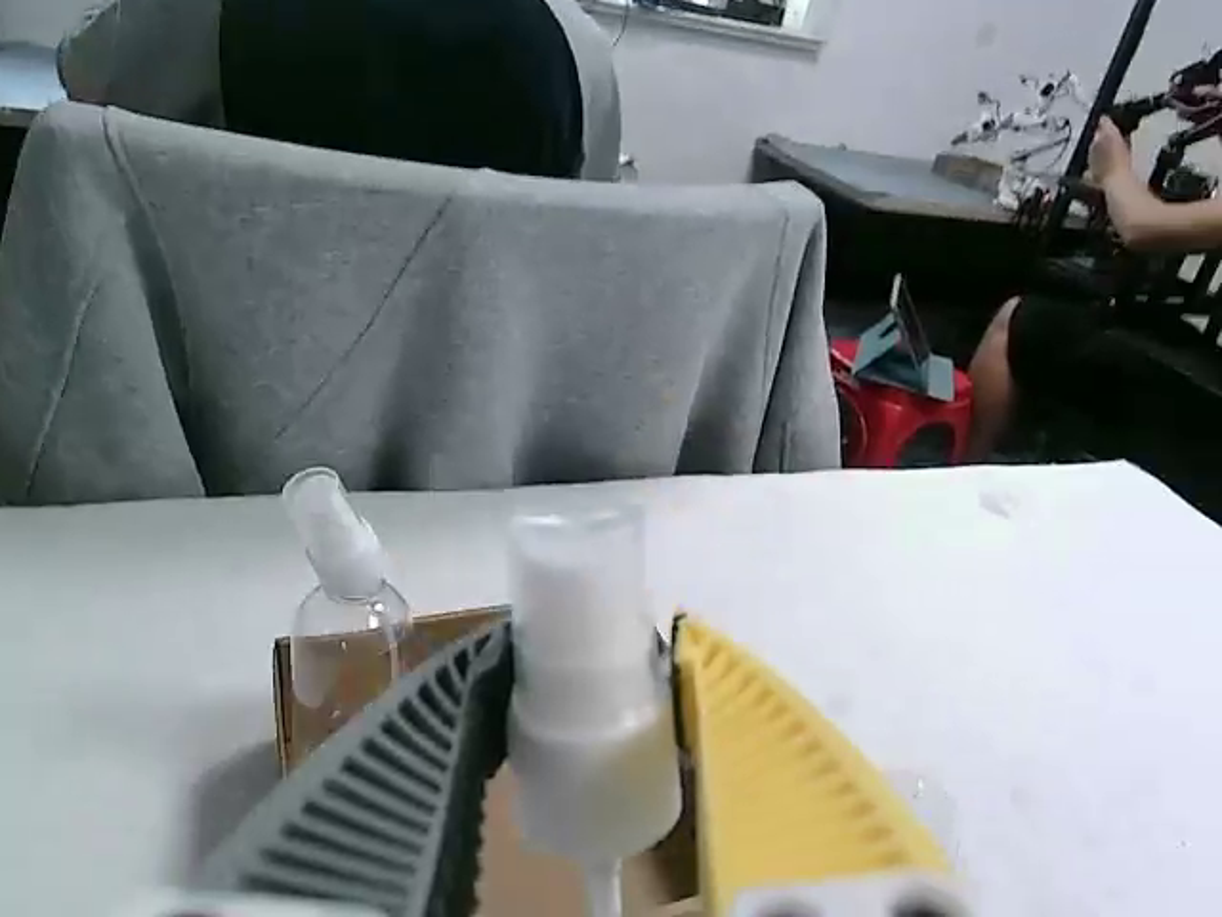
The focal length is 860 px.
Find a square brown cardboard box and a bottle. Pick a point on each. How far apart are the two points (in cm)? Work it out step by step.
Square brown cardboard box: at (524, 883), depth ≈ 30.2 cm
Bottle: at (350, 648), depth ≈ 30.3 cm
Offset across the image ≈ 10.2 cm
Depth offset = 30.3 - 30.2 = 0.1 cm
Straight-line distance = √(offset across the image² + depth offset²) = √(10.2² + 0.1²) = 10.2 cm
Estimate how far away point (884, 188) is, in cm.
211.0
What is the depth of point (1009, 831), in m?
0.373
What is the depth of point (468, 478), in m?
0.553
